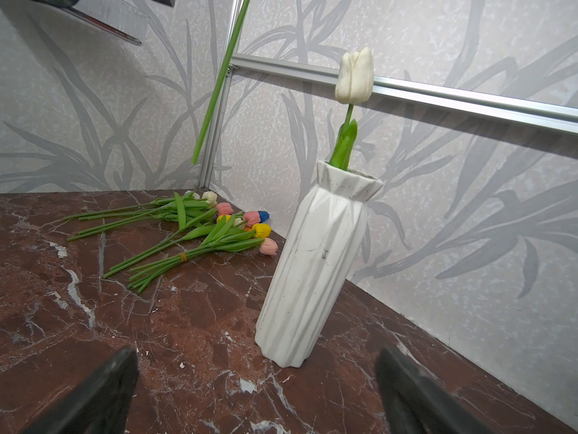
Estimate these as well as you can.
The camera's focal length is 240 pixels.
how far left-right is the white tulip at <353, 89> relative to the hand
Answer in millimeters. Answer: My estimate is 94 mm right.
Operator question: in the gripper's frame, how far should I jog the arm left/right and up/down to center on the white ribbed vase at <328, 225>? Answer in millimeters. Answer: It's 80 mm right and 30 mm down in the gripper's frame.
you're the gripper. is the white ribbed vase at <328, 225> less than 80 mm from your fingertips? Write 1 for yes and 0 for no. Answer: 0
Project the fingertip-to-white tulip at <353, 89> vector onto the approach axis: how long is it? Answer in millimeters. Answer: The white tulip at <353, 89> is 186 mm ahead.
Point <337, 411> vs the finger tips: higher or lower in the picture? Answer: In the picture, point <337, 411> appears lower than the finger tips.
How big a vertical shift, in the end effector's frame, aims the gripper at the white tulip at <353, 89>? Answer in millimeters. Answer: I'd say 86 mm up.
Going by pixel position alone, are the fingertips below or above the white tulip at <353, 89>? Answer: The fingertips appear below the white tulip at <353, 89> in the picture.
